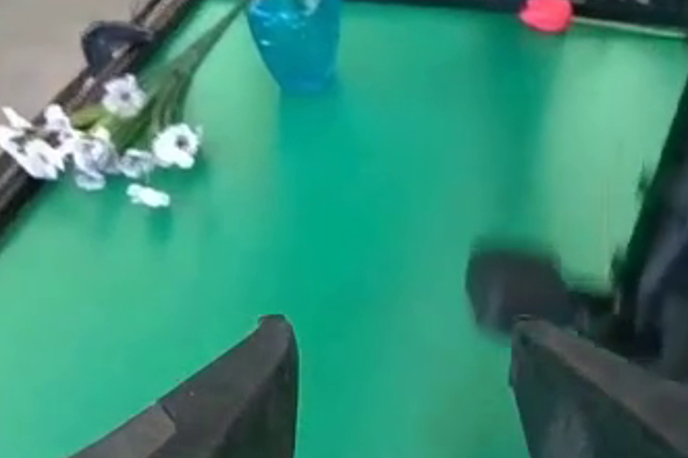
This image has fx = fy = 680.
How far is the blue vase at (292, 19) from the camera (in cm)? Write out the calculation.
True span ≈ 8.1 cm
Opposite edges: (248, 19), (339, 19)
Apparent span = 339 - 248 = 91 px
Depth = focal length · true span / apparent span = 680 · 8.1 / 91 = 60.5 cm
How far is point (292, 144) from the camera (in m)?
0.586
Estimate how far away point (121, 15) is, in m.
2.422
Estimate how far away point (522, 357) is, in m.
0.103
